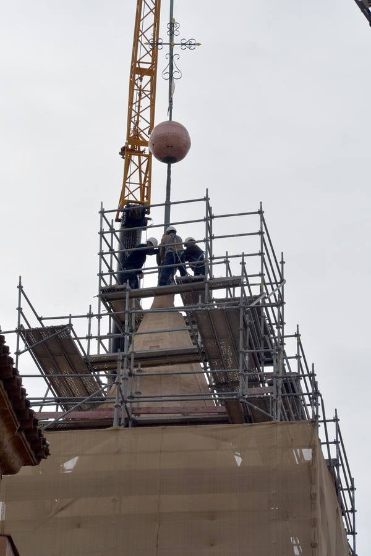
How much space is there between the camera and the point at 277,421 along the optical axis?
112 feet

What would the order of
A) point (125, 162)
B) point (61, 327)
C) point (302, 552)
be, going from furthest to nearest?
1. point (125, 162)
2. point (61, 327)
3. point (302, 552)

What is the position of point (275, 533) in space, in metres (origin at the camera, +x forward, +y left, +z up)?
(32.81, -1.99, -5.64)

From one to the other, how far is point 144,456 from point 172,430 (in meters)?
0.88

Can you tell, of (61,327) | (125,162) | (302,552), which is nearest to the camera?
(302,552)

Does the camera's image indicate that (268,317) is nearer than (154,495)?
No

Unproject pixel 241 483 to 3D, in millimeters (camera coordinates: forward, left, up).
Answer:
(33562, -1263, -4640)

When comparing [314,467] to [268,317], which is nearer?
[314,467]

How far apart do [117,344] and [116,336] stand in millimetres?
11408

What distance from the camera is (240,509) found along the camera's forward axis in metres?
33.2

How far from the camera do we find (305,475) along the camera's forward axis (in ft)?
109

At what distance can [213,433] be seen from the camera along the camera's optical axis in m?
34.3

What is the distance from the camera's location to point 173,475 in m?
33.9

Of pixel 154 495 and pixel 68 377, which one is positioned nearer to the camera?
pixel 154 495

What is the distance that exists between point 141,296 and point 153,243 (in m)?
1.96

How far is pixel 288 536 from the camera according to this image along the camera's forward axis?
32719mm

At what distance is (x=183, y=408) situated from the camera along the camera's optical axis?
3644cm

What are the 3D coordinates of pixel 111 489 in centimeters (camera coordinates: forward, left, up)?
(3409, 169, -486)

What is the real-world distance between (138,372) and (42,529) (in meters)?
5.39

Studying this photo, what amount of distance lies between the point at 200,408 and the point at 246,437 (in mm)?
2908

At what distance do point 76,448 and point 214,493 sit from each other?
3.48 metres

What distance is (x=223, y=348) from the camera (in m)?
37.7

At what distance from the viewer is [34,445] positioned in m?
28.5
